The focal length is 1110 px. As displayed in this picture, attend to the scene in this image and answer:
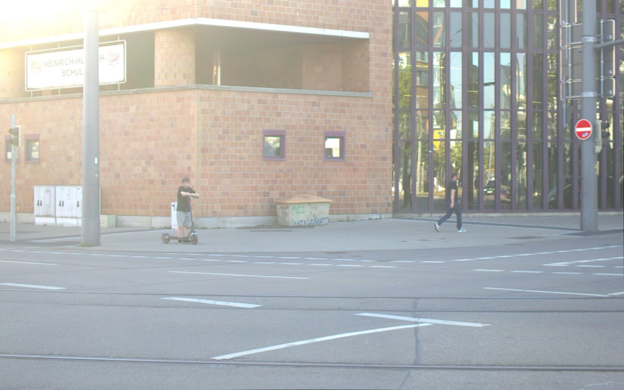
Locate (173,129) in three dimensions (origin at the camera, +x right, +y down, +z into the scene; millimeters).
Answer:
(-4407, -1983, 35865)

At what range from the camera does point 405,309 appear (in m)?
12.9

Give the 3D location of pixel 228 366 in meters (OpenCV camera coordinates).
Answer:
(-0.65, 1.41, 9.00)

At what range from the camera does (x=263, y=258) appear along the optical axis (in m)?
22.5

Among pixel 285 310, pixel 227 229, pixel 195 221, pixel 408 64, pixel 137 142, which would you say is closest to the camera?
pixel 285 310

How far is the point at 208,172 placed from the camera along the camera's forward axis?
3498cm

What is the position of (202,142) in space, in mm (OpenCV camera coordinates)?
(-3361, -1518, 35023)

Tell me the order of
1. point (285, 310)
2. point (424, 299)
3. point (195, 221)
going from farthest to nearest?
point (195, 221) → point (424, 299) → point (285, 310)

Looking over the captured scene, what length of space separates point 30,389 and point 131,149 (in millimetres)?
29468

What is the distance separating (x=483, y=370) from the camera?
349 inches

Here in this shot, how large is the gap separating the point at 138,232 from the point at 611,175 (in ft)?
60.1

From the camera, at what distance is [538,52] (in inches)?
1582

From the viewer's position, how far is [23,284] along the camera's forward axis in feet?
52.6

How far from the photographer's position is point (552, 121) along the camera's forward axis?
4029 cm

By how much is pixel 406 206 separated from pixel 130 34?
37.3 ft

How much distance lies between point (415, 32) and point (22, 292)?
1059 inches

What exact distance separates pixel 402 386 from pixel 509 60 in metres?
32.9

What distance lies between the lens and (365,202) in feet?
126

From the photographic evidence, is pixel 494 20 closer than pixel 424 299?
No

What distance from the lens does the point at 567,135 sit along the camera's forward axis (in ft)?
133

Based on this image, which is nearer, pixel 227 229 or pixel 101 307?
pixel 101 307

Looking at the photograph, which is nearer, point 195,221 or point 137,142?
point 195,221

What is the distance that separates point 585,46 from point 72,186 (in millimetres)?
17748
